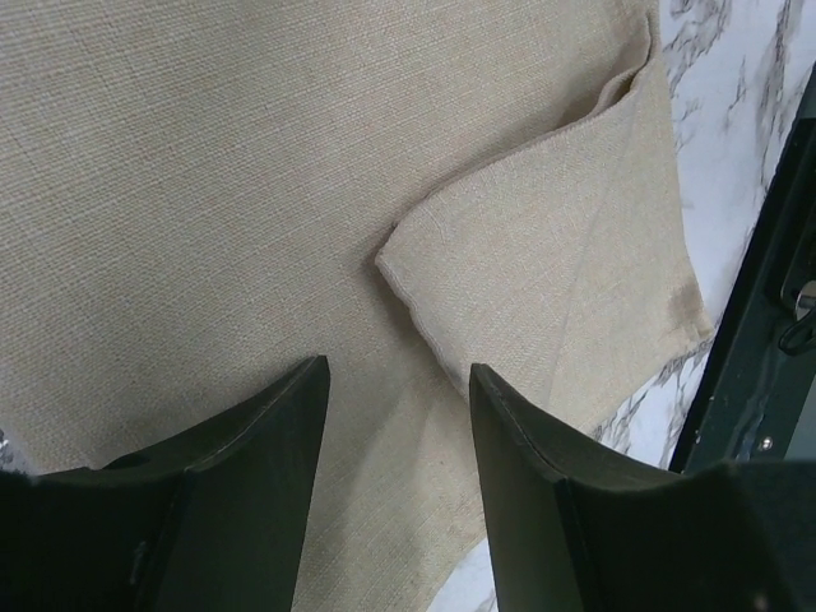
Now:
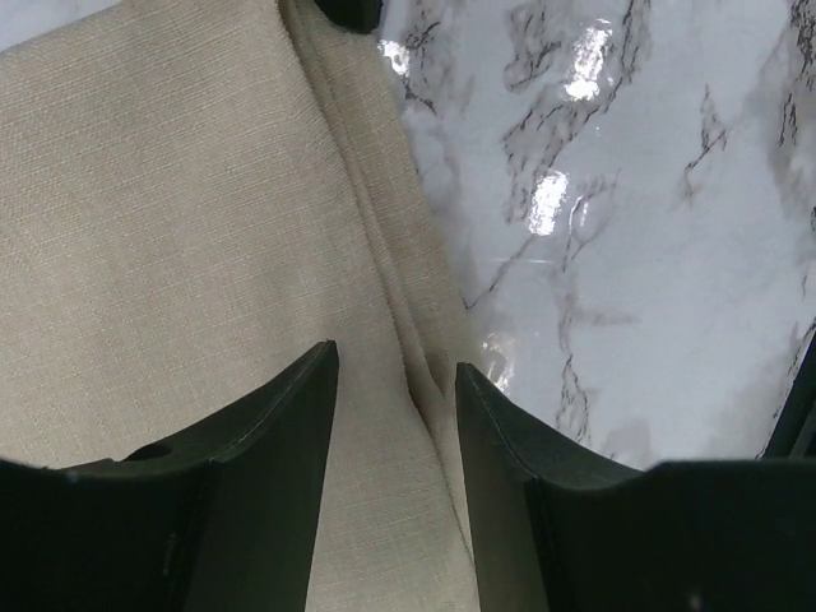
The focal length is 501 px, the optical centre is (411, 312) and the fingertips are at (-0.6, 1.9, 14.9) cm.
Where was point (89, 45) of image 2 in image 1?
out of view
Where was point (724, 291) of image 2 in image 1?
[728, 196]
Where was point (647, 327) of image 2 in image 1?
[697, 213]
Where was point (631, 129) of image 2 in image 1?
[713, 71]
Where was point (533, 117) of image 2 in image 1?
[677, 41]
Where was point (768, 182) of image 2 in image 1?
[753, 131]
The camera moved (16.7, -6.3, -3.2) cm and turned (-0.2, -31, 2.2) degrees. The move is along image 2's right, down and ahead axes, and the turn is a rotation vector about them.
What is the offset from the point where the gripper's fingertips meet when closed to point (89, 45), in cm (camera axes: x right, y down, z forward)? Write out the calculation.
Same point in image 1: out of view, so can't triangulate
Depth ≈ 15.1 cm
Right of the camera ≈ -9.8 cm
Down from the camera ≈ -8.2 cm
From the fingertips = (right, down, depth) − fingertips = (-9.8, -8.2, 15.1) − (-0.6, 1.9, 14.9) = (-9.2, -10.1, 0.2) cm
Between the fingers? no
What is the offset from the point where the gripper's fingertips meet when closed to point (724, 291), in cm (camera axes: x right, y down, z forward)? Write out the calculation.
Same point in image 1: (728, 196)
Lens distortion: small
Corrected for the turn = (728, 196) rotated by (0.2, 31, -2.2) degrees = (1396, 61)
Parallax in x = 1396 − 724 = 672 px
Pixels from centre = 1396 − 411 = 985 px
Depth = (focal length × move right − pixels from centre × move ahead) ÷ parallax = (501 × 16.7 − 985 × (-3.2)) ÷ 672 = (8366.7 − (-3152)) ÷ 672 = 11518.7 ÷ 672 = 17.1 cm
Right of the camera = (x − centre x) × depth ÷ focal length = (724 − 411) × 17.1 ÷ 501 = 10.7 cm
Down from the camera = (y − centre y) × depth ÷ focal length = (291 − 312) × 17.1 ÷ 501 = -0.7 cm
From the fingertips = (right, down, depth) − fingertips = (10.7, -0.7, 17.1) − (-0.6, 1.9, 14.9) = (11.3, -2.6, 2.2) cm
Between the fingers? no
